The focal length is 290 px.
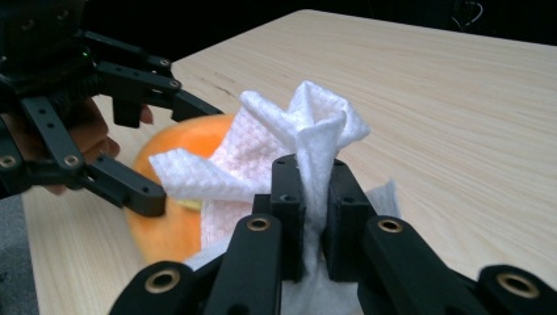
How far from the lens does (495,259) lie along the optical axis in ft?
0.60

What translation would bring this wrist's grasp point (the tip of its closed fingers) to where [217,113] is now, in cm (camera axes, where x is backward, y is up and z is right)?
(-7.5, 3.5, -4.9)

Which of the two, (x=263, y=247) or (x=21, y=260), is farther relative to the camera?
(x=21, y=260)

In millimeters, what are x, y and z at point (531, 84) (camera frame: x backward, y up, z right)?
(-315, 81, 282)

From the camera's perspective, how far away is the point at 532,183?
0.721 ft

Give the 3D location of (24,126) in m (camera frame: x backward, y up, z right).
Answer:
(-0.154, 0.017, -0.138)

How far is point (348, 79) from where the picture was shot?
15.18 inches

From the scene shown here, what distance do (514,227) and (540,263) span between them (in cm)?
2.6

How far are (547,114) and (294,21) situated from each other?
18.59 inches

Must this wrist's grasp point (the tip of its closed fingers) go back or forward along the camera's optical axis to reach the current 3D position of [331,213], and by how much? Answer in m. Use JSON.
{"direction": "back", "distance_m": 0.033}

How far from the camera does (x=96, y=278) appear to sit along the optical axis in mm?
215

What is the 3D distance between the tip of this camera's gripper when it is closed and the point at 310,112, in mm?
26

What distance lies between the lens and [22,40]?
0.479 ft

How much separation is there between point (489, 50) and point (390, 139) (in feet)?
0.80

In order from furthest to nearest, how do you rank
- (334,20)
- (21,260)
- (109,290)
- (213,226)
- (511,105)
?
1. (21,260)
2. (334,20)
3. (511,105)
4. (109,290)
5. (213,226)

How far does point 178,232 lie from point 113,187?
4.8 cm

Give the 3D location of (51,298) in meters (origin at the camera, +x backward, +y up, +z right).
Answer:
(-0.209, -0.104, -0.166)

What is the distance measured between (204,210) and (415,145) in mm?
229

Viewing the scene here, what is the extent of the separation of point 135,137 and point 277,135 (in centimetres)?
30.6

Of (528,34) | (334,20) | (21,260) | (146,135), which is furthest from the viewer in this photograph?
(528,34)

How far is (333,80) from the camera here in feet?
1.27

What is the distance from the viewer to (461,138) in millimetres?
269

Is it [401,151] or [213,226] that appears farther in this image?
[401,151]

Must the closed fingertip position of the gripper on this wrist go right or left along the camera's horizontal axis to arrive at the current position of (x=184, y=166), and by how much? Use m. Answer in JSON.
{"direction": "left", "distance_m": 0.041}

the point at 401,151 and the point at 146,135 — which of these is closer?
the point at 401,151

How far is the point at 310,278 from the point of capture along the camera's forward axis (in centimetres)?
8.0

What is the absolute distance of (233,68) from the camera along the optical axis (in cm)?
46.8
